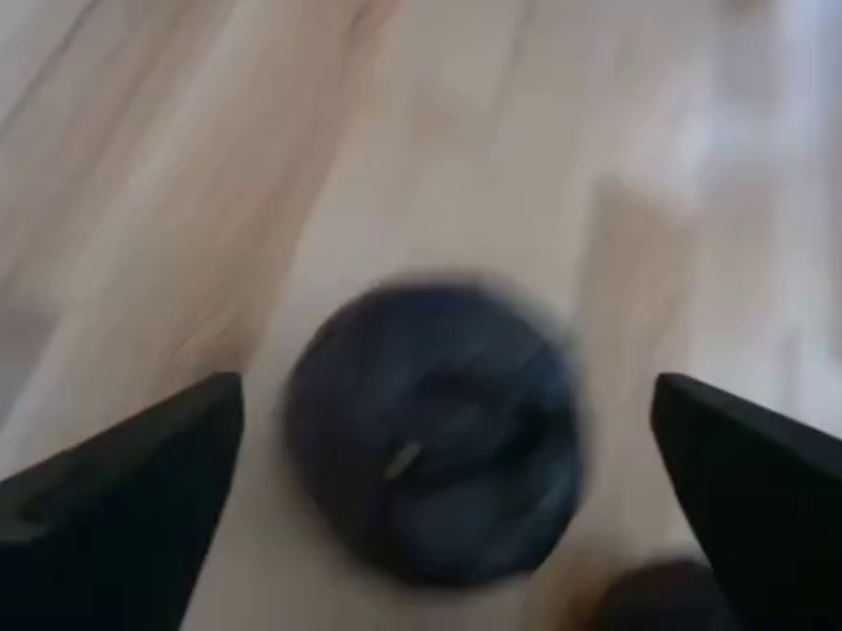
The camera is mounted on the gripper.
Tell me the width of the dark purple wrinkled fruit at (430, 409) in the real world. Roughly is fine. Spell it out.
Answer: Six centimetres
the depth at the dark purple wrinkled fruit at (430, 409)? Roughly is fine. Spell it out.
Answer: Eleven centimetres
